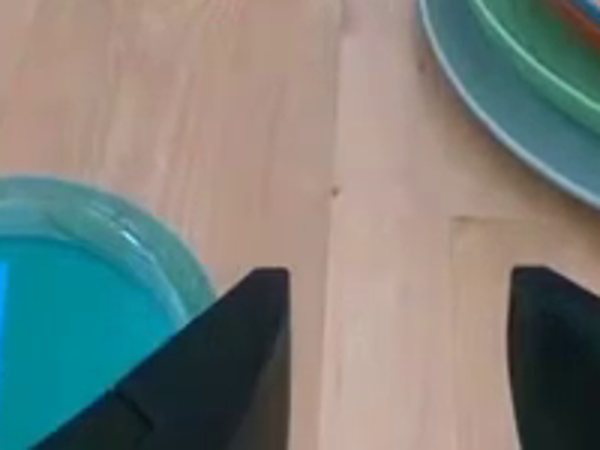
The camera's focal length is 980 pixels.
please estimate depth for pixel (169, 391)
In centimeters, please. 7.5 cm.
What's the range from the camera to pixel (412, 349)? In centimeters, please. 35.1 cm.
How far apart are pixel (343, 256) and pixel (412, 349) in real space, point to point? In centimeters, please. 4.5 cm.
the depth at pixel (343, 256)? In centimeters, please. 37.1 cm.
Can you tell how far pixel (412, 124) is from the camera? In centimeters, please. 41.4 cm.
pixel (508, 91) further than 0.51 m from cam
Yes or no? No.
